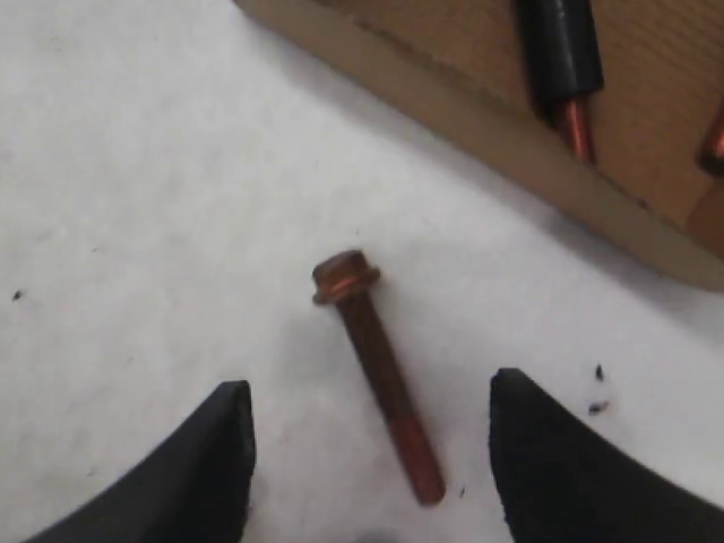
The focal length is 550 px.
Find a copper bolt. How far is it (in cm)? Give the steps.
Location: (378, 373)
Edges: (336, 254), (406, 477)
Apparent size = √((406 - 336)² + (477 - 254)²) = 234 px
Actual size ≈ 7.2 cm
Distance = focal length × actual size / apparent size = 550 × 7.2 / 234 = 16.9 cm
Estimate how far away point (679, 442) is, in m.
0.174
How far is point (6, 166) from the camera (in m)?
0.160
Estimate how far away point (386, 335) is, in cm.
16.7
